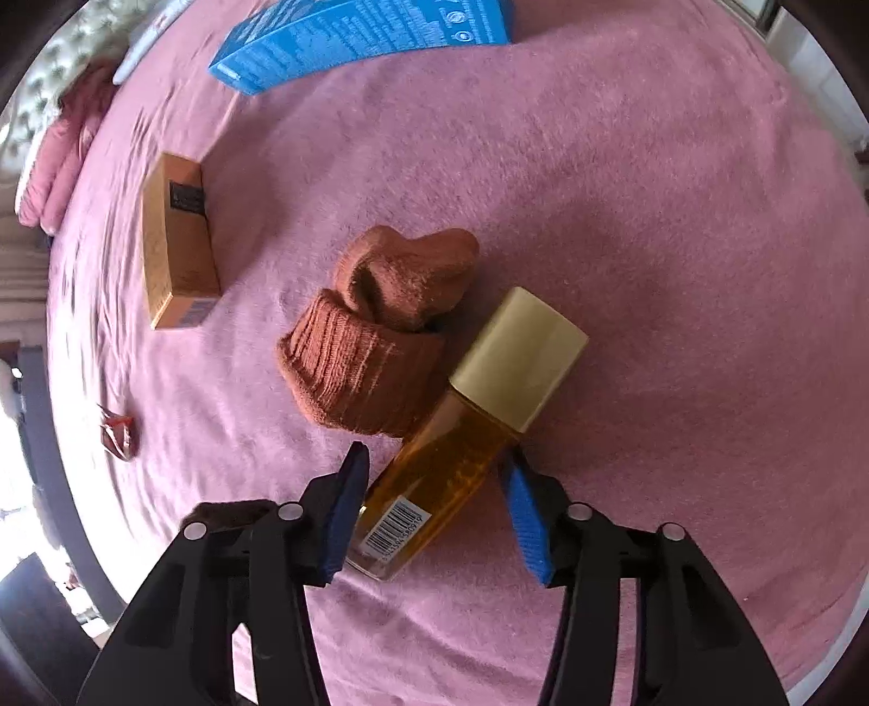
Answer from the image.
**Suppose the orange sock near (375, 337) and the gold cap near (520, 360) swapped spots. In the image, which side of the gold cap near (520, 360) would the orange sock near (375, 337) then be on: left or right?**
right

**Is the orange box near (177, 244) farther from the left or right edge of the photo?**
right

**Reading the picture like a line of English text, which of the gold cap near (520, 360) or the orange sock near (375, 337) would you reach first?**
the orange sock

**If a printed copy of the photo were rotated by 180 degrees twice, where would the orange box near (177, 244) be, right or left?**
left

